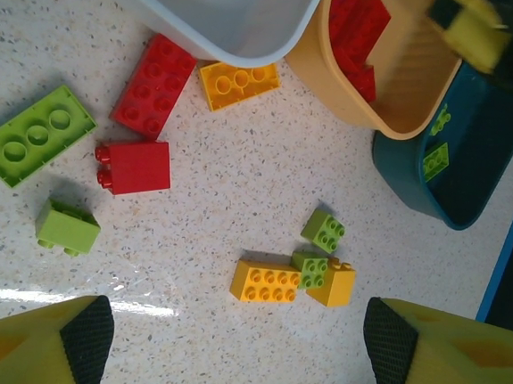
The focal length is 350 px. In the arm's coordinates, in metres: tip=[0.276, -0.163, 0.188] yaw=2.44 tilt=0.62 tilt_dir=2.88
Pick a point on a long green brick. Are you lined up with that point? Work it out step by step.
Long green brick: pixel (33, 134)
Going straight down, the gripper lands at: (99, 188)
Error right in the image ≈ -0.036 m
Error up in the image ≈ 0.040 m
Image right, in the arm's axes = (cos(yaw), sin(yaw)) = (cos(2.44), sin(2.44)) = (-0.764, 0.645)
Image up, in the arm's axes = (-sin(yaw), cos(yaw)) = (-0.645, -0.764)
Move = error right · image right + error up · image up = -0.036 · (-0.764, 0.645) + 0.040 · (-0.645, -0.764) = (0.002, -0.054) m
New position = tip + move = (0.276, -0.163) + (0.002, -0.054) = (0.278, -0.217) m
Length of the move = √(0.002² + (-0.054)²) = 0.054 m
Lined up (within 0.02 m)? 0.054 ≥ 0.02, so no
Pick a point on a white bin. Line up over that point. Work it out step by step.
White bin: pixel (244, 20)
Going straight down, the gripper lands at: (99, 188)
Error right in the image ≈ 0.115 m
Error up in the image ≈ 0.122 m
Image right, in the arm's axes = (cos(yaw), sin(yaw)) = (cos(2.44), sin(2.44)) = (-0.764, 0.645)
Image up, in the arm's axes = (-sin(yaw), cos(yaw)) = (-0.645, -0.764)
Move = error right · image right + error up · image up = 0.115 · (-0.764, 0.645) + 0.122 · (-0.645, -0.764) = (-0.167, -0.019) m
New position = tip + move = (0.276, -0.163) + (-0.167, -0.019) = (0.109, -0.182) m
Length of the move = √((-0.167)² + (-0.019)²) = 0.168 m
Lined up already (within 0.02 m)? 0.168 ≥ 0.02, so no
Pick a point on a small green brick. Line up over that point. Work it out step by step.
Small green brick: pixel (67, 227)
Going straight down, the gripper lands at: (99, 188)
Error right in the image ≈ -0.025 m
Error up in the image ≈ -0.015 m
Image right, in the arm's axes = (cos(yaw), sin(yaw)) = (cos(2.44), sin(2.44)) = (-0.764, 0.645)
Image up, in the arm's axes = (-sin(yaw), cos(yaw)) = (-0.645, -0.764)
Move = error right · image right + error up · image up = -0.025 · (-0.764, 0.645) + (-0.015) · (-0.645, -0.764) = (0.029, -0.005) m
New position = tip + move = (0.276, -0.163) + (0.029, -0.005) = (0.305, -0.168) m
Length of the move = √(0.029² + (-0.005)²) = 0.029 m
Lined up already (within 0.02 m)? 0.029 ≥ 0.02, so no
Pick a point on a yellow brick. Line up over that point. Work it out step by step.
Yellow brick: pixel (238, 84)
Going straight down, the gripper lands at: (99, 188)
Error right in the image ≈ 0.100 m
Error up in the image ≈ 0.072 m
Image right, in the arm's axes = (cos(yaw), sin(yaw)) = (cos(2.44), sin(2.44)) = (-0.764, 0.645)
Image up, in the arm's axes = (-sin(yaw), cos(yaw)) = (-0.645, -0.764)
Move = error right · image right + error up · image up = 0.100 · (-0.764, 0.645) + 0.072 · (-0.645, -0.764) = (-0.123, 0.009) m
New position = tip + move = (0.276, -0.163) + (-0.123, 0.009) = (0.153, -0.154) m
Length of the move = √((-0.123)² + 0.009²) = 0.123 m
Lined up already (within 0.02 m)? 0.123 ≥ 0.02, so no
